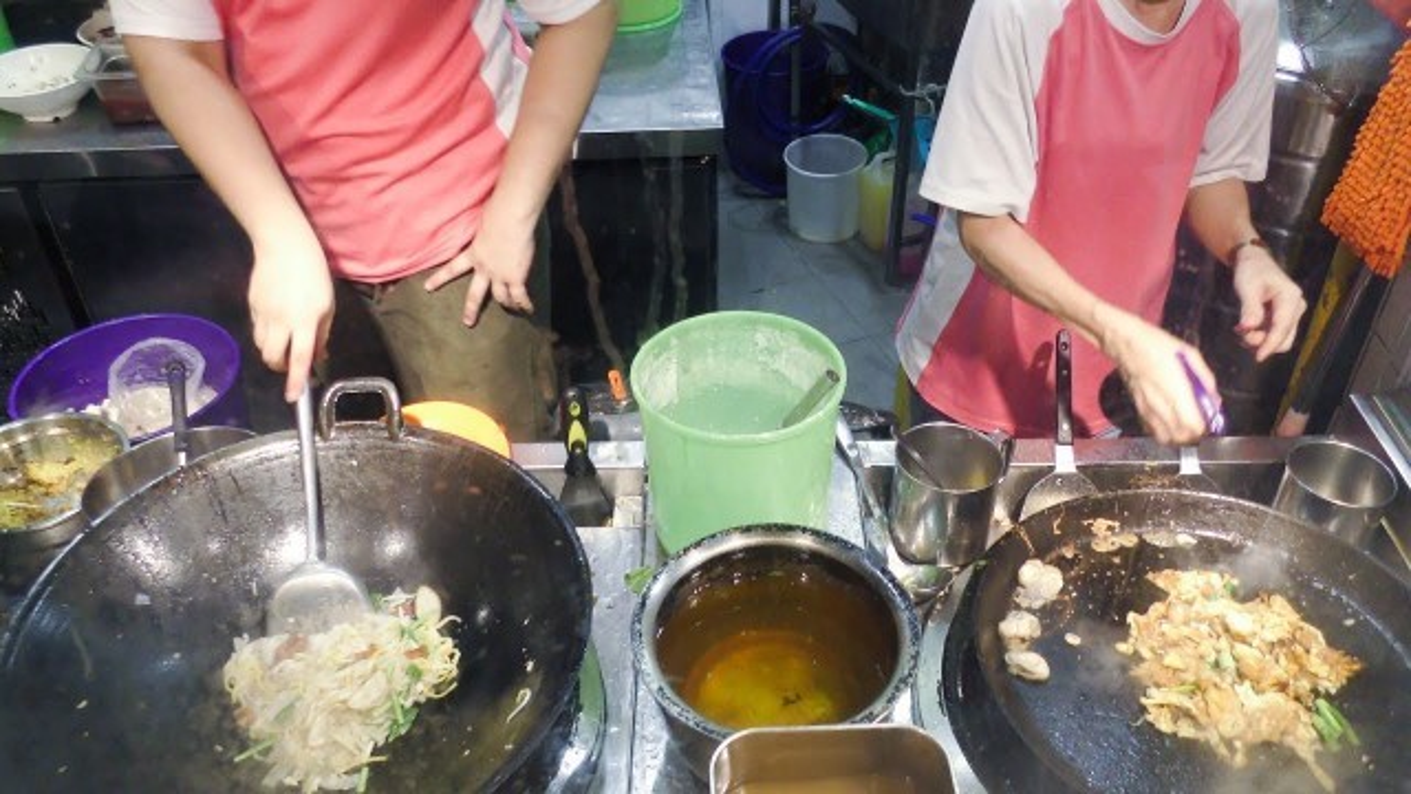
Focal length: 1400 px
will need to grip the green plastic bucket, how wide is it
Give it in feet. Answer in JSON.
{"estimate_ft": 0.8}
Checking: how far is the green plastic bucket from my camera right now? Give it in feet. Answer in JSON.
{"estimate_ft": 4.9}
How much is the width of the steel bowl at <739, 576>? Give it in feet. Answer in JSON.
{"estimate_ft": 0.8}
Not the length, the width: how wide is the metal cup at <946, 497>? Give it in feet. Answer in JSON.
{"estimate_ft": 0.4}
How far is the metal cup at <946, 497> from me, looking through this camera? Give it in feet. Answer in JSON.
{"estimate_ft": 4.9}
